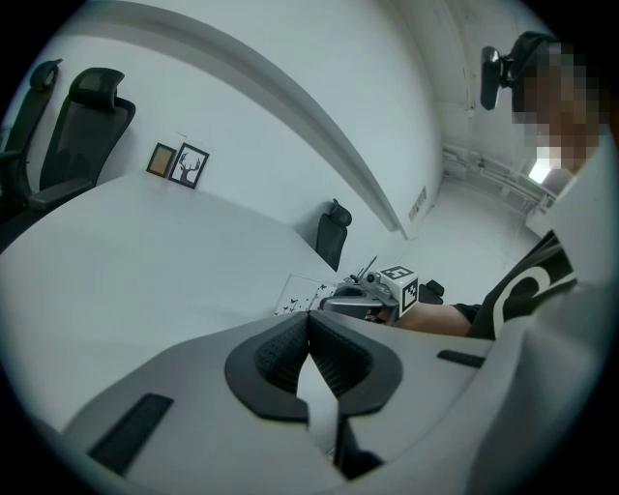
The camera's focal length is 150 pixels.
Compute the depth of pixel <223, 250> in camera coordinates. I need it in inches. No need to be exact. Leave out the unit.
15
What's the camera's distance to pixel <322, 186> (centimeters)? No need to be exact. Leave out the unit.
105
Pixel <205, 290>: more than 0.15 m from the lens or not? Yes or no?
yes
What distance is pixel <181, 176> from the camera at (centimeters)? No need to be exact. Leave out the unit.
55
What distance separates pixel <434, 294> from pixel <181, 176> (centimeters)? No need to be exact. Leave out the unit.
319
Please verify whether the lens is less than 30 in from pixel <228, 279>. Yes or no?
yes
